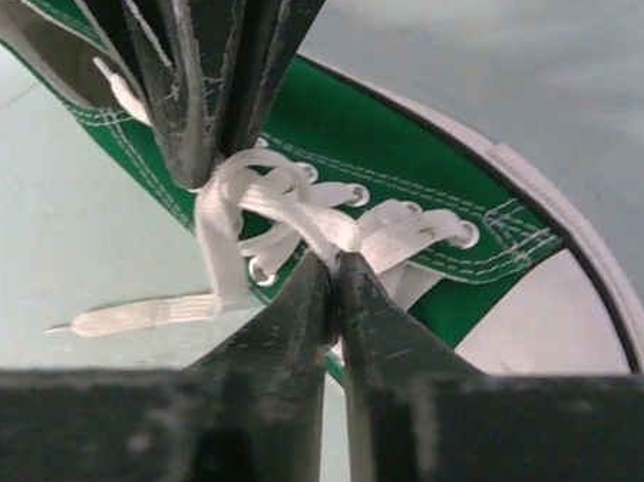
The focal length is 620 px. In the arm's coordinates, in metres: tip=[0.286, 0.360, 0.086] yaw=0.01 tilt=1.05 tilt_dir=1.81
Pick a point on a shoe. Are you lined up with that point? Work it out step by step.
Shoe: pixel (367, 177)
Spot straight below the gripper: (415, 265)
Offset right in the image ≈ -0.006 m
Offset up in the image ≈ 0.028 m
Image right, in the arm's axes = (cos(yaw), sin(yaw)) = (cos(0.01), sin(0.01)) = (1.000, 0.010)
Image up, in the arm's axes = (-sin(yaw), cos(yaw)) = (-0.010, 1.000)
Move = offset right × image right + offset up × image up = -0.006 × (1.000, 0.010) + 0.028 × (-0.010, 1.000) = (-0.006, 0.028) m
New position = tip + move = (0.286, 0.360) + (-0.006, 0.028) = (0.280, 0.388) m
Length of the move = √((-0.006)² + 0.028²) = 0.029 m
Lined up (within 0.02 m)? 0.029 ≥ 0.02, so no
